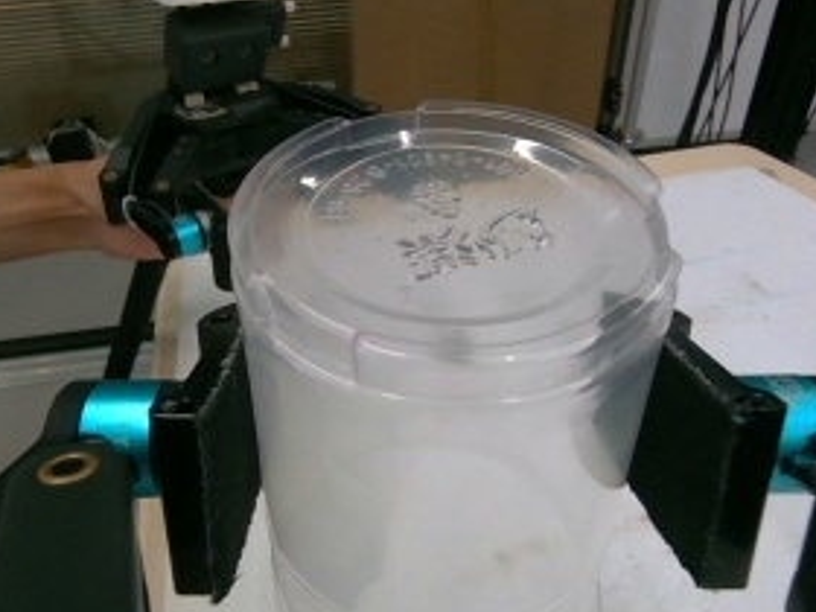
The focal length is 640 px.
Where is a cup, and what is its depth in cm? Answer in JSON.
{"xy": [453, 327], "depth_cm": 6.9}
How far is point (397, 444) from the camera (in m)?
0.074
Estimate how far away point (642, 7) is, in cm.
180.3
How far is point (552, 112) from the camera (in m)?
1.921
